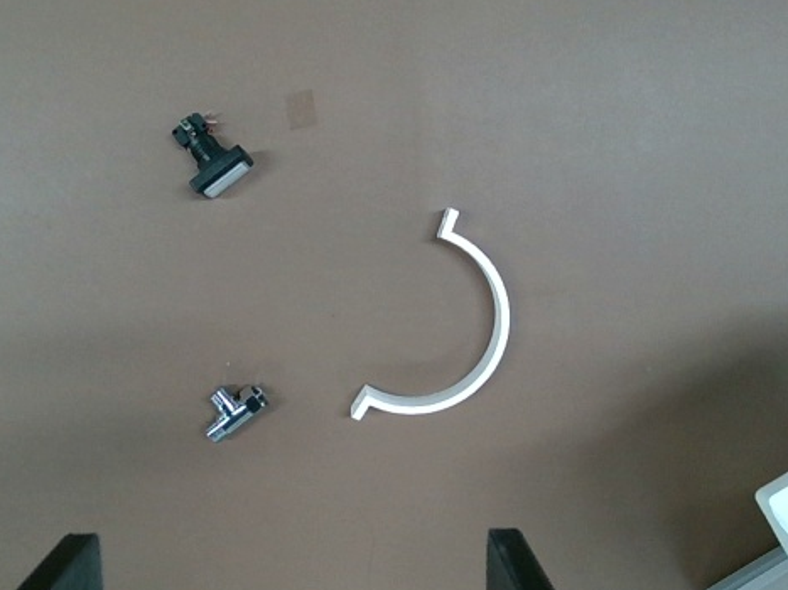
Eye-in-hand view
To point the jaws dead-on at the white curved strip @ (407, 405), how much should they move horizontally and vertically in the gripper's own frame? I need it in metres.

Go 0.068 metres right and 0.063 metres down.

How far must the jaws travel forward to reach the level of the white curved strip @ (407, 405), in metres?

Around 0.389 metres forward.

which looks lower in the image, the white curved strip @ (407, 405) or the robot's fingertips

The robot's fingertips are lower in the image.

